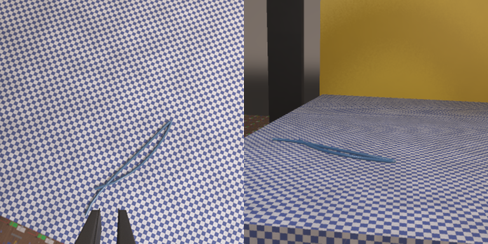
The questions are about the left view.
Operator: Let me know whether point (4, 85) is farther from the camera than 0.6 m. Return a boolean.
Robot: False
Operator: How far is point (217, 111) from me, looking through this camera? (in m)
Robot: 0.435 m
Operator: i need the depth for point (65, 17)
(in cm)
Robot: 46.9 cm
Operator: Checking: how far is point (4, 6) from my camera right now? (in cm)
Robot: 47.1 cm
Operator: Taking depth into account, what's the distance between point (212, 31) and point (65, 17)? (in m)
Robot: 0.334 m
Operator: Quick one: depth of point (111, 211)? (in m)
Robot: 0.396 m
